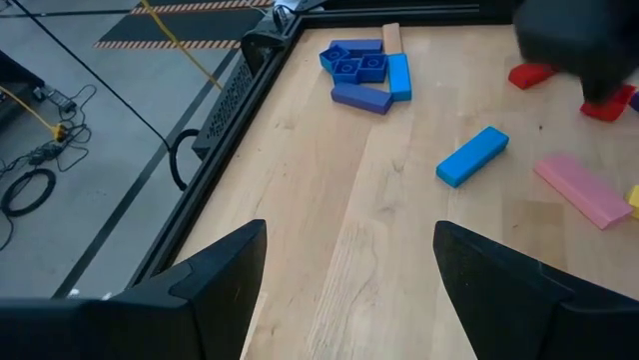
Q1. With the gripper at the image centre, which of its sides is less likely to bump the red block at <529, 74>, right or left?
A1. Left.

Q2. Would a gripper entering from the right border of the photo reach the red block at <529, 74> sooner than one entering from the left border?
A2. Yes.

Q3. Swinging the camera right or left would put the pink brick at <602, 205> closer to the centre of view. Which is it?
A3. Right.

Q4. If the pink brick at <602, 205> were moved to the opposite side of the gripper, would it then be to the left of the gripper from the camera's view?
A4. Yes.

